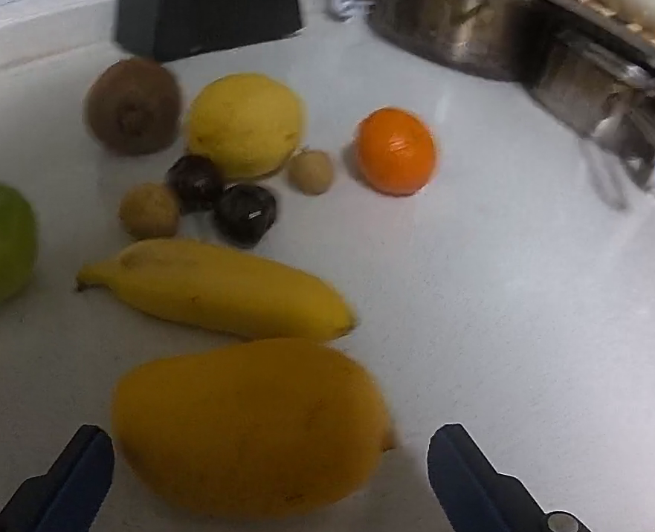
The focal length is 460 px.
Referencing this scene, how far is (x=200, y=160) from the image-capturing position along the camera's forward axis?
201 millimetres

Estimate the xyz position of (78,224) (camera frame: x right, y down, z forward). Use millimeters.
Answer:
(-116, -22, 193)

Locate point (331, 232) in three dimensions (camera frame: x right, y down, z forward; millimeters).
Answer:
(2, -16, 217)

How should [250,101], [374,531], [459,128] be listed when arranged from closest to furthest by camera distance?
[374,531]
[250,101]
[459,128]

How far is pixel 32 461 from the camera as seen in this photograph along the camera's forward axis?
114 mm

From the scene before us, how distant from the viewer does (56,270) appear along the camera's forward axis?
17.2 cm

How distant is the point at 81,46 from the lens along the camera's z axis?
0.360 m

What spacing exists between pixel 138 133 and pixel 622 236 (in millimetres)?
319

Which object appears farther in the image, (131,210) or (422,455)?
(131,210)

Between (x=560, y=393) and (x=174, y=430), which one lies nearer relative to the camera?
(x=174, y=430)

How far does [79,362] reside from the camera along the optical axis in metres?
0.144

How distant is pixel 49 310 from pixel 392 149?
0.575 feet

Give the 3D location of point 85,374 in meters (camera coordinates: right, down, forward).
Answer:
(-0.085, 0.037, 0.142)

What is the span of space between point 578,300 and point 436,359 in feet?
0.341

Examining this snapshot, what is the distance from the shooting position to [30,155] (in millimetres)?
228

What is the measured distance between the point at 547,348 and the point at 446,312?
0.052m

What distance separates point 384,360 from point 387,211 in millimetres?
93

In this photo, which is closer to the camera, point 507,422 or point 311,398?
point 311,398

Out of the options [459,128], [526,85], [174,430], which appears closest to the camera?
[174,430]

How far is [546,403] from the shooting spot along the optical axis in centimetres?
16.9

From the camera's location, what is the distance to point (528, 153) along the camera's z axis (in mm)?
332

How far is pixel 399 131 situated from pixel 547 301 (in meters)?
0.113

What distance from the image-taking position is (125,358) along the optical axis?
0.150 metres
